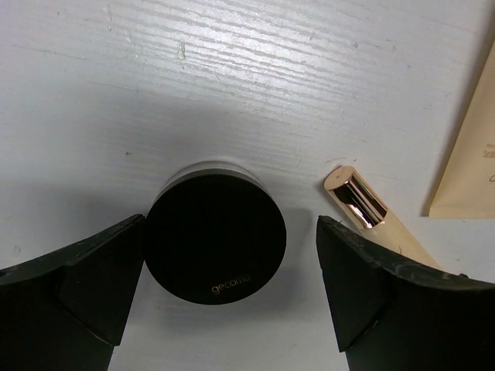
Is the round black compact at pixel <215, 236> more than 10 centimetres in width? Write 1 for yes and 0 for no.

0

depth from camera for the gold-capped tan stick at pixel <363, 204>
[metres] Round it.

0.14 metres

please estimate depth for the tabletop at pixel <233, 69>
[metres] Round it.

0.14 metres

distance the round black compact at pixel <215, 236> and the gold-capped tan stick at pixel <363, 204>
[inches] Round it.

3 inches

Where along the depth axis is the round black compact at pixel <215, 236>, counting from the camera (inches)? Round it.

5 inches

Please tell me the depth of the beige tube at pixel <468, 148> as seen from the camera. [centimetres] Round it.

15 centimetres

